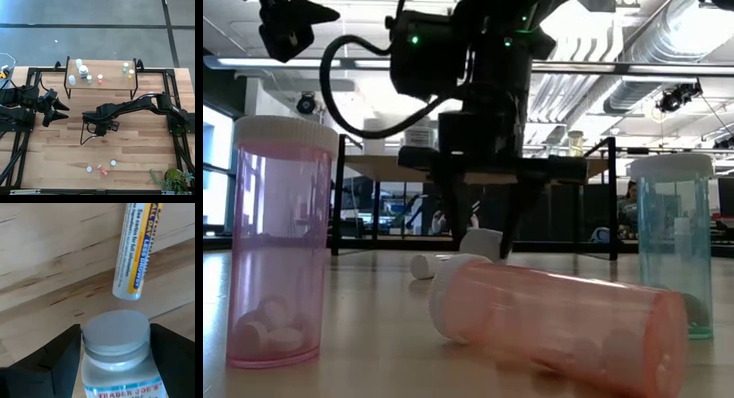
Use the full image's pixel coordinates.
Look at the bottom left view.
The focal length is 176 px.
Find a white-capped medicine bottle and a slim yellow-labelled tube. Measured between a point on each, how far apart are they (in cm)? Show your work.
White-capped medicine bottle: at (115, 336), depth ≈ 9.4 cm
Slim yellow-labelled tube: at (135, 251), depth ≈ 9.2 cm
Difference in the image plane ≈ 4.5 cm
Depth difference = 9.4 - 9.2 = 0.2 cm
Straight-line distance = √(difference in the image plane² + depth difference²) = √(4.5² + 0.2²) = 4.5 cm
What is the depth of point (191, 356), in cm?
6.6
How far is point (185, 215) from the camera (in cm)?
10.1
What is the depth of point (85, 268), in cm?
10.6
